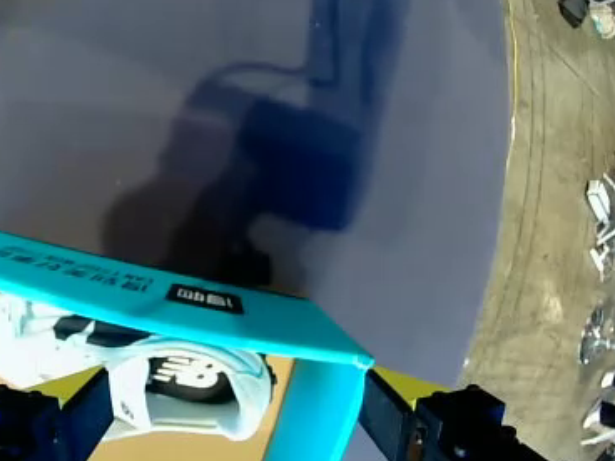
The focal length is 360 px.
Guess how far the teal shoebox at pixel (127,289) is from the lens. Reply in plain English.
Answer: The teal shoebox at pixel (127,289) sits about 22 cm away.
Give the depth of the point at (102,129) relative to the camera. Reply in plain English.
Answer: That's 29 cm.
Need depth of the point at (361,174) from the camera. Reply in plain English.
Answer: Around 36 cm.
Give the depth of the point at (64,126) relative to the camera. Reply in plain English.
Answer: 27 cm or so.
how far away is the point at (398,324) from the camera in this shot
Reply in plain English.
Answer: About 38 cm from the camera.
